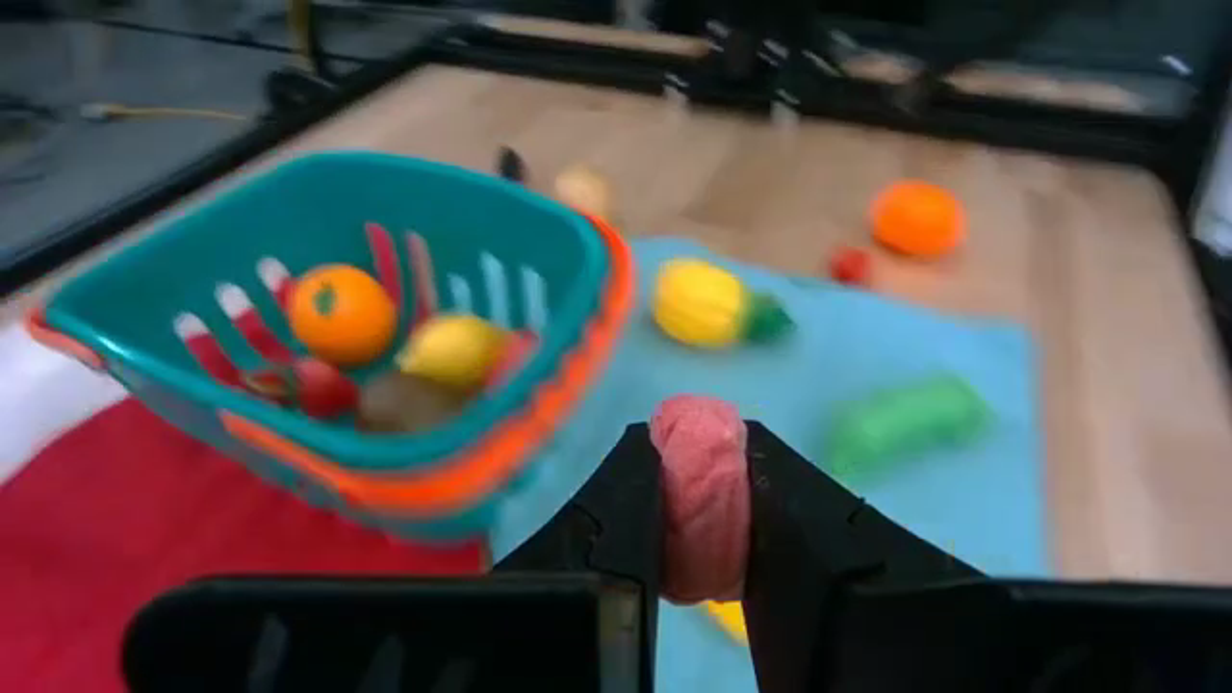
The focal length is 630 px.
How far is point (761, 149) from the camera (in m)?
0.556
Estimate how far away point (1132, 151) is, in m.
0.510
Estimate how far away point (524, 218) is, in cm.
30.3
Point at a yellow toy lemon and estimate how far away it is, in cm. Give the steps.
Location: (713, 314)
Edges: (657, 283), (769, 339)
Apparent span = sqrt((769 - 657)**2 + (339 - 283)**2) = 125 px
Real span ~ 7.0 cm
Distance from the camera = focal length * real span / apparent span = 630 * 7.0 / 125 = 35.3 cm
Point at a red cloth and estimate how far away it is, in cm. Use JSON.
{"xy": [135, 513], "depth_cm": 28.6}
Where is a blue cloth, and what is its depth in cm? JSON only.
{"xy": [871, 343], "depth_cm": 36.4}
